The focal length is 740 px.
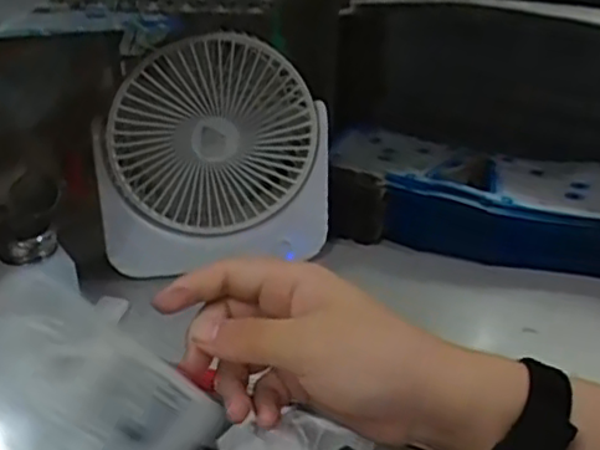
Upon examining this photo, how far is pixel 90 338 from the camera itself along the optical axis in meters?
0.35

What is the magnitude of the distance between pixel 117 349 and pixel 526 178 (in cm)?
47.9

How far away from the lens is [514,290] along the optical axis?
64.1cm

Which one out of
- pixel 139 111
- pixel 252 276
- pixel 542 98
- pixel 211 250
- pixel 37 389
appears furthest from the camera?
pixel 542 98

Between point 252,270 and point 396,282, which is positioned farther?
point 396,282

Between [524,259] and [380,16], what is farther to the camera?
[380,16]

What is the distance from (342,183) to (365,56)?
214mm

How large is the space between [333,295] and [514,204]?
1.169 ft

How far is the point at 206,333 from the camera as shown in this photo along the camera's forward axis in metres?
0.36

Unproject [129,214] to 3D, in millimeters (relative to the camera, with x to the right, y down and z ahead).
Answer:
(-141, -9, 604)

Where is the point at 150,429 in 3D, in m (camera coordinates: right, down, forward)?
(-0.069, 0.094, 0.337)

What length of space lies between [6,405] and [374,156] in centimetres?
51.3

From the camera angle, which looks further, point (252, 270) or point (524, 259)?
point (524, 259)

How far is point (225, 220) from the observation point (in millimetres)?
634

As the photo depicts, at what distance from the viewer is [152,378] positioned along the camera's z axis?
1.164ft

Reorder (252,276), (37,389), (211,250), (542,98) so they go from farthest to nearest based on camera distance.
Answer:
1. (542,98)
2. (211,250)
3. (252,276)
4. (37,389)

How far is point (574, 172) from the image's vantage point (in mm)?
715

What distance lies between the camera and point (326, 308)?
0.35 m

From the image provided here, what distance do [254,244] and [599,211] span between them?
0.996 ft

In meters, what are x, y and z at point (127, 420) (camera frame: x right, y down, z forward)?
(-0.079, 0.090, 0.336)

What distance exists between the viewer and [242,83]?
569 mm

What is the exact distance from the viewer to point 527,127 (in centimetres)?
80.4

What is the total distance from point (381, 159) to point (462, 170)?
0.09m
